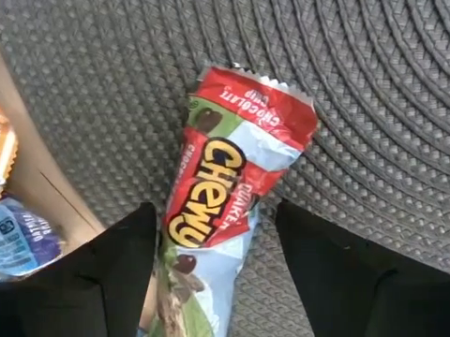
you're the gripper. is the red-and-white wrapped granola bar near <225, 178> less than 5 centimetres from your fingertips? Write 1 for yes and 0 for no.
1
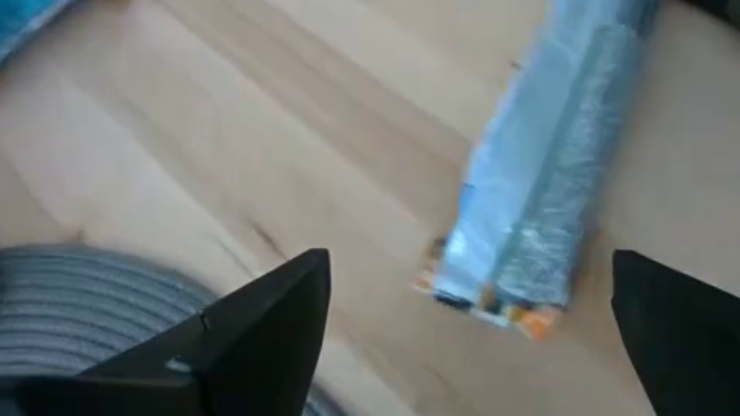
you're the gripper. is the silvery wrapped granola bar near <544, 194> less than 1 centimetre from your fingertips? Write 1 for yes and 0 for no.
0
